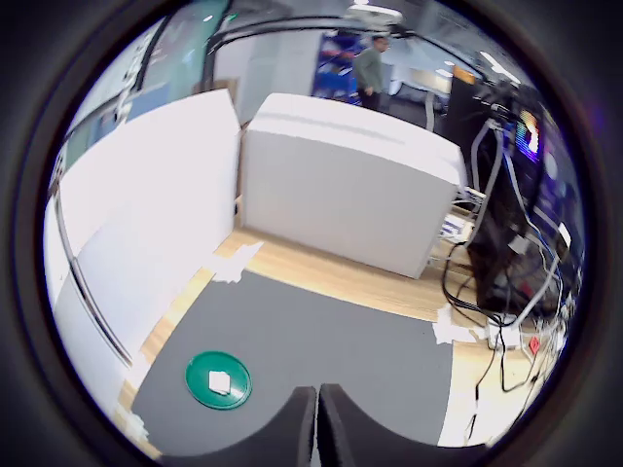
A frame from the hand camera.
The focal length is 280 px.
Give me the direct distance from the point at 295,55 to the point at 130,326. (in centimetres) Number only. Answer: 374.1
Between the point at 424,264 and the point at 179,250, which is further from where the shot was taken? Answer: point at 424,264
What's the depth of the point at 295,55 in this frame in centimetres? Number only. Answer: 285.5
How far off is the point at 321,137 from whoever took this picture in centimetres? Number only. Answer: 36.8
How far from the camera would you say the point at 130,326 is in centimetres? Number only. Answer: 24.3
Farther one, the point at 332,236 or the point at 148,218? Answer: point at 332,236
